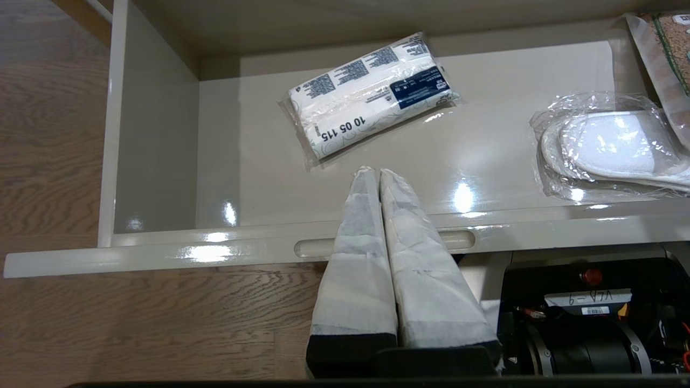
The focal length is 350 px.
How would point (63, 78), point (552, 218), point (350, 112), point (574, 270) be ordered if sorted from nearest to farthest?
point (552, 218) < point (350, 112) < point (574, 270) < point (63, 78)

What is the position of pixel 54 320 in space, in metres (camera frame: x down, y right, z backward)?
(0.301, -0.728, -0.865)

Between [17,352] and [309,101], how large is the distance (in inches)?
39.15

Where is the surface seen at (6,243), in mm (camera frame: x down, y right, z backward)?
(117, -904, -923)

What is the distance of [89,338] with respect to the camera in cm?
85.0

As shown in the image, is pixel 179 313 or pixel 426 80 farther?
pixel 179 313

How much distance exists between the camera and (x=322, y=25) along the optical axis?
0.457m

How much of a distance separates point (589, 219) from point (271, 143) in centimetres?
37.5

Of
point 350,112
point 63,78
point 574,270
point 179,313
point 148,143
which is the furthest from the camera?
point 63,78

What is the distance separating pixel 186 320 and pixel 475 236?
0.792 m

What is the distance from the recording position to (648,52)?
17.13 inches

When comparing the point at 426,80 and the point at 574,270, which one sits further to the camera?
the point at 574,270

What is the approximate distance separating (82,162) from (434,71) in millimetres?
975

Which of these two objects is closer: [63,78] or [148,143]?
[148,143]

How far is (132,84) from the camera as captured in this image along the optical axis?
367 mm

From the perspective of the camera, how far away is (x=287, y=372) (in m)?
0.800

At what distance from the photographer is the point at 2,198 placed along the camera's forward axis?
95.3cm

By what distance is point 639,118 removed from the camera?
1.358 ft

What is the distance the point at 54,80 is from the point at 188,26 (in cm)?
87.9

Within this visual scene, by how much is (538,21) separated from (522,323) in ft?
1.485

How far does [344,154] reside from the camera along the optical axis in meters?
0.476

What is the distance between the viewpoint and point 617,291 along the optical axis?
1.825ft

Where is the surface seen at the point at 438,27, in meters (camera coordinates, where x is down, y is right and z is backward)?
(-0.234, 0.124, -0.478)
